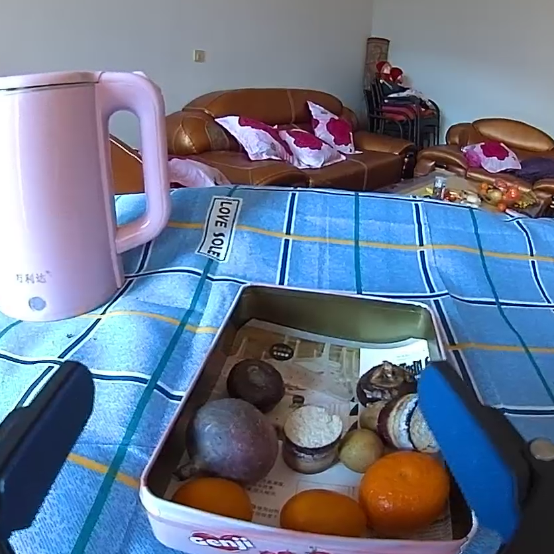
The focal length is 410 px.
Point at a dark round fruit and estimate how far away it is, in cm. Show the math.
Position in the image: (252, 382)
Opposite edges: (231, 370), (283, 396)
Apparent size = √((283 - 231)² + (396 - 370)²) = 58 px
Real size ≈ 3.7 cm
Depth = focal length · real size / apparent size = 410 · 3.7 / 58 = 26.2 cm
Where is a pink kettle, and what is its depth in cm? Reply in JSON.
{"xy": [54, 244], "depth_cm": 31.8}
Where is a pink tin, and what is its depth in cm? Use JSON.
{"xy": [330, 316], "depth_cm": 31.0}
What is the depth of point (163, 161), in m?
0.35
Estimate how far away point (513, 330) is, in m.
0.33
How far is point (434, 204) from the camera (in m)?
0.48
